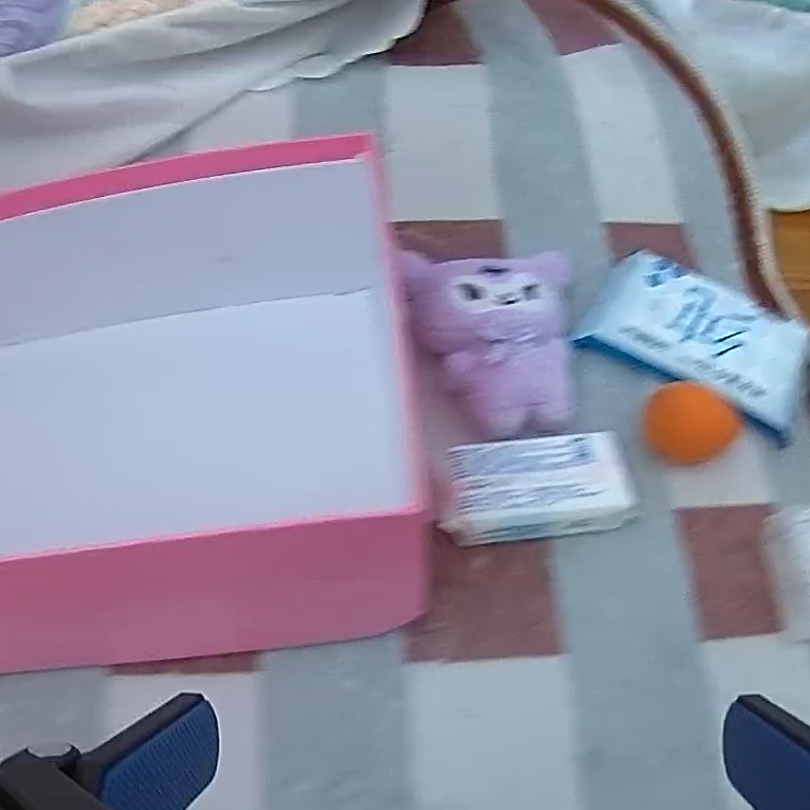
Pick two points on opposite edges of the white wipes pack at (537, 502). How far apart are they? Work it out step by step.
Real span ≈ 4.6 cm
Endpoints: (531, 439), (541, 538)
Span in pixels = sqrt((541 - 531)^2 + (538 - 439)^2) = 100 px
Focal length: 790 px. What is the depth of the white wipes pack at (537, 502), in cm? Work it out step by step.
Distance = focal length * real span / span in pixels = 790 * 4.6 / 100 = 36.3 cm
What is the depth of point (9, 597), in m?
0.249
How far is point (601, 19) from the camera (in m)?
0.416
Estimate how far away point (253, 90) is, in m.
0.463
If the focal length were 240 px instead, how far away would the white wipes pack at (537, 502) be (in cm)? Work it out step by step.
Distance = focal length * real span / span in pixels = 240 * 4.6 / 100 = 11.0 cm
